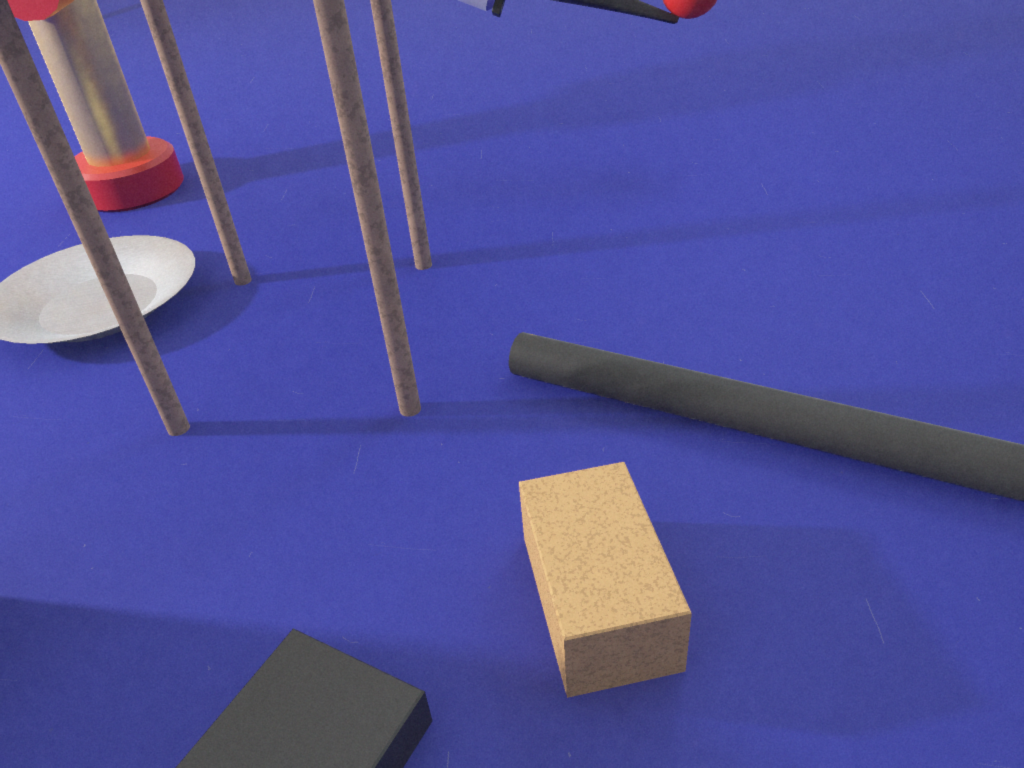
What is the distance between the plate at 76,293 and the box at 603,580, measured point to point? 46.3 centimetres
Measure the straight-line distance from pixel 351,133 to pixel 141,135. 43.8 centimetres
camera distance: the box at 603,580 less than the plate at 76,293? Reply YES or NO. YES
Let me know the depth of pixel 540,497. 33.6 centimetres
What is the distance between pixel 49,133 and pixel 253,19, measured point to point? 98.9 centimetres
